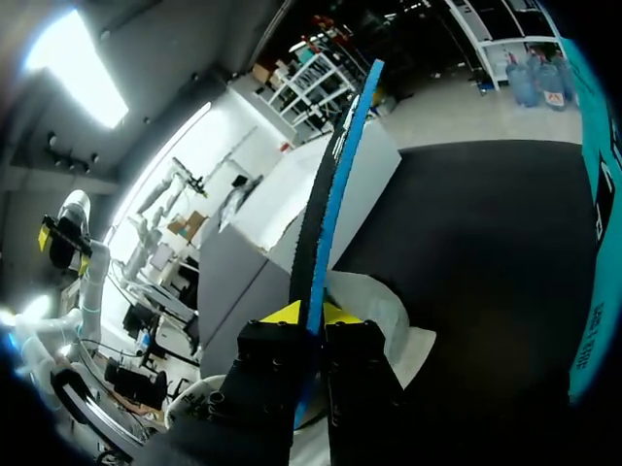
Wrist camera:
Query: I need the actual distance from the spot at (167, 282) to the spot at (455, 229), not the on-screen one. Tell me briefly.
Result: The spot at (167, 282) and the spot at (455, 229) are 468.1 cm apart.
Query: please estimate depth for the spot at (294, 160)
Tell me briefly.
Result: The spot at (294, 160) appears at a camera distance of 61.3 cm.
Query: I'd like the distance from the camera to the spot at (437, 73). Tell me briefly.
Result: The camera is separated from the spot at (437, 73) by 242.2 cm.
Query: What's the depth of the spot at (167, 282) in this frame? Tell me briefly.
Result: From the lens, the spot at (167, 282) is about 342.4 cm away.
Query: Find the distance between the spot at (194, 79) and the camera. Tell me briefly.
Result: The depth of the spot at (194, 79) is 325.1 cm.
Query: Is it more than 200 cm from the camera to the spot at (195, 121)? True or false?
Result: True.
